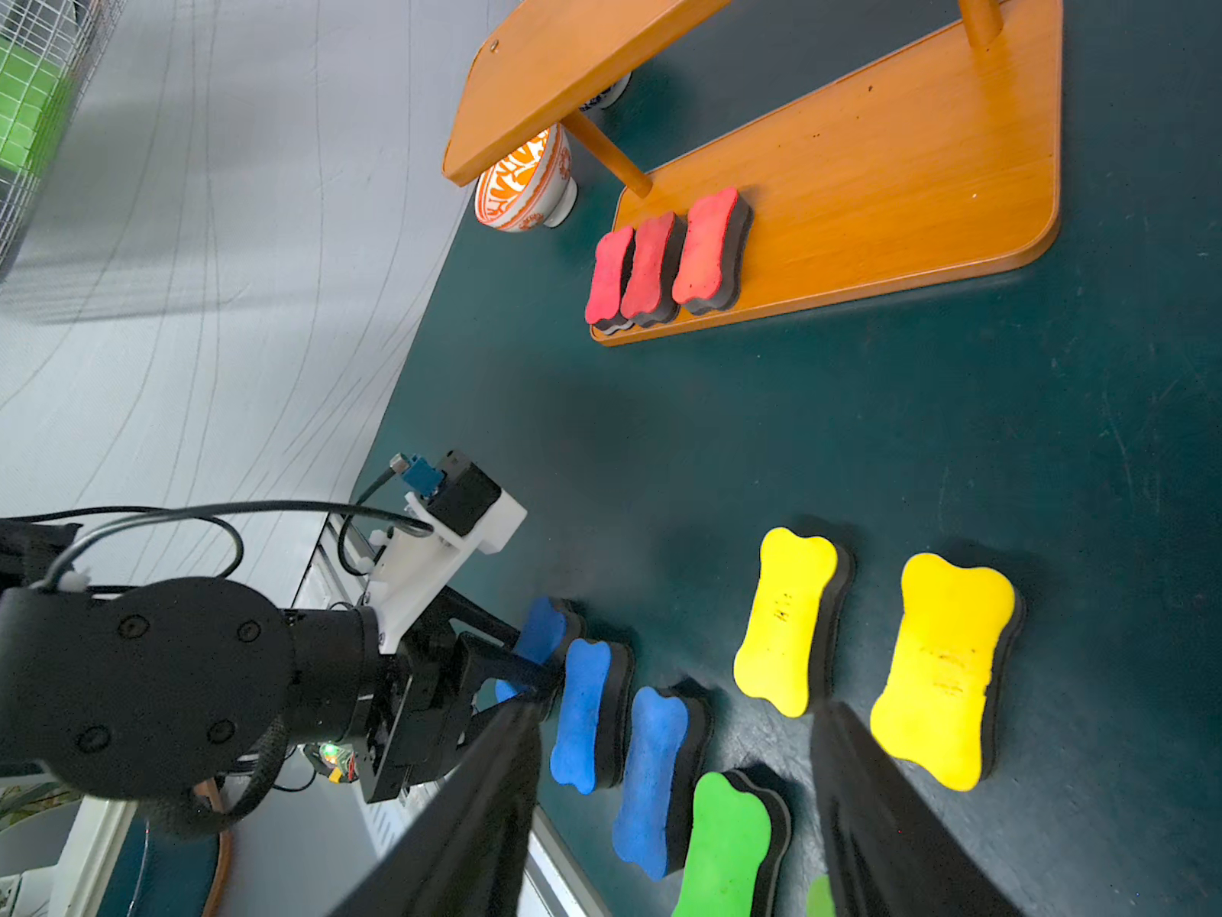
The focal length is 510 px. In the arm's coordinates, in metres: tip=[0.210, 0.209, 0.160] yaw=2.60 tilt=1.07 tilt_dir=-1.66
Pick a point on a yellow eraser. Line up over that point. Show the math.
Yellow eraser: pixel (932, 711)
Spot straight below the gripper: (897, 732)
Error right in the picture ≈ 0.014 m
Error up in the picture ≈ 0.006 m
Picture right, in the arm's axes = (cos(yaw), sin(yaw)) = (cos(2.60), sin(2.60)) = (-0.857, 0.516)
Picture up, in the arm's axes = (-sin(yaw), cos(yaw)) = (-0.516, -0.857)
Move = error right × picture right + error up × picture up = 0.014 × (-0.857, 0.516) + 0.006 × (-0.516, -0.857) = (-0.015, 0.002) m
Goal = tip + move = (0.210, 0.209) + (-0.015, 0.002) = (0.195, 0.211) m
Length of the move = √((-0.015)² + 0.002²) = 0.015 m
Lined up already (within 0.02 m)? 0.015 < 0.02, so yes
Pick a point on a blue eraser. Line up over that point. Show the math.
Blue eraser: pixel (668, 717)
Spot straight below the gripper: (897, 732)
Error right in the picture ≈ -0.103 m
Error up in the picture ≈ 0.004 m
Picture right, in the arm's axes = (cos(yaw), sin(yaw)) = (cos(2.60), sin(2.60)) = (-0.857, 0.516)
Picture up, in the arm's axes = (-sin(yaw), cos(yaw)) = (-0.516, -0.857)
Move = error right × picture right + error up × picture up = -0.103 × (-0.857, 0.516) + 0.004 × (-0.516, -0.857) = (0.086, -0.057) m
Goal = tip + move = (0.210, 0.209) + (0.086, -0.057) = (0.296, 0.152) m
Length of the move = √(0.086² + (-0.057)²) = 0.103 m
Lined up already (within 0.02 m)? 0.103 ≥ 0.02, so no
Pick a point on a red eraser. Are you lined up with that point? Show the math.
Red eraser: pixel (612, 253)
Spot straight below the gripper: (897, 732)
Error right in the picture ≈ -0.136 m
Error up in the picture ≈ 0.284 m
Picture right, in the arm's axes = (cos(yaw), sin(yaw)) = (cos(2.60), sin(2.60)) = (-0.857, 0.516)
Picture up, in the arm's axes = (-sin(yaw), cos(yaw)) = (-0.516, -0.857)
Move = error right × picture right + error up × picture up = -0.136 × (-0.857, 0.516) + 0.284 × (-0.516, -0.857) = (-0.030, -0.314) m
Goal = tip + move = (0.210, 0.209) + (-0.030, -0.314) = (0.180, -0.105) m
Length of the move = √((-0.030)² + (-0.314)²) = 0.315 m
Lined up (within 0.02 m)? 0.315 ≥ 0.02, so no
